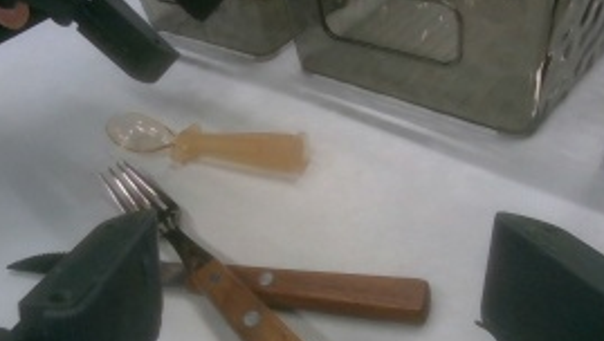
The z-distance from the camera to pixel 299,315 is 18.8 cm.
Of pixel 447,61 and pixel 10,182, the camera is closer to pixel 447,61.
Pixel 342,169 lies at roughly 24.5 cm from the camera.
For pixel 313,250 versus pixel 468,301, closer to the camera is pixel 468,301.
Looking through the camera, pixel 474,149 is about 23.6 cm away.
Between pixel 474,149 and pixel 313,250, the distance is 9.2 cm.
